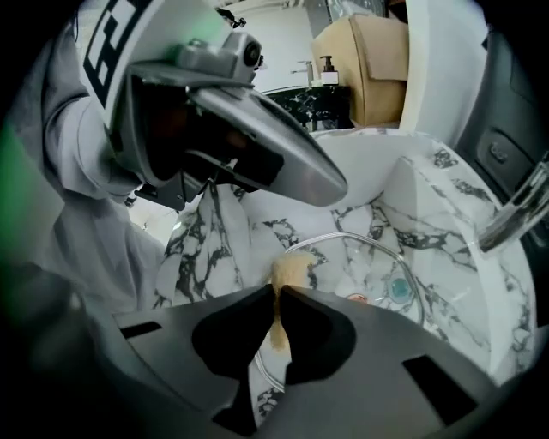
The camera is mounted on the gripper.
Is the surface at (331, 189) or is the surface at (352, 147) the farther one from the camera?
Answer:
the surface at (352, 147)
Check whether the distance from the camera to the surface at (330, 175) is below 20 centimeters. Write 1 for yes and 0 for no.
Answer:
1
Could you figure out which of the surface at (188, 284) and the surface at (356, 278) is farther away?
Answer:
the surface at (356, 278)
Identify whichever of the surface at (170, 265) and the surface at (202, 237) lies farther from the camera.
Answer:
the surface at (202, 237)
